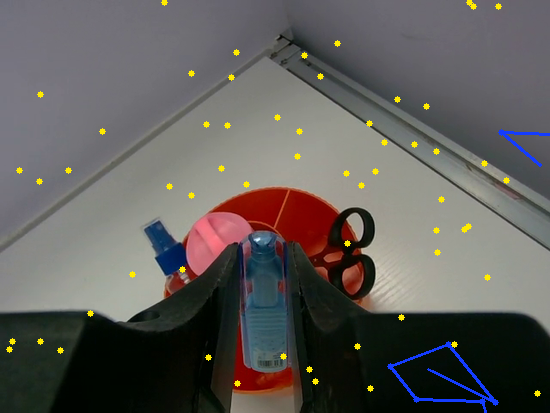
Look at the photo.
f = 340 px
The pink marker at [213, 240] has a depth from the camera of 18.4 centimetres.
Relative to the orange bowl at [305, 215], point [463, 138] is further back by 11.2 centimetres.
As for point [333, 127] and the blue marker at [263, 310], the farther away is point [333, 127].
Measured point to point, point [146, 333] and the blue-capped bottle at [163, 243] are 20.6 centimetres apart.
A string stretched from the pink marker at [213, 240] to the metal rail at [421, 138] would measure 29.5 centimetres.
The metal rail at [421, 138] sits 38.0 centimetres from the camera.
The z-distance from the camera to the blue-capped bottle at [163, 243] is 23.9 centimetres.
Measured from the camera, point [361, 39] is 41.8 centimetres away.
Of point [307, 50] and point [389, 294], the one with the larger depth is point [307, 50].
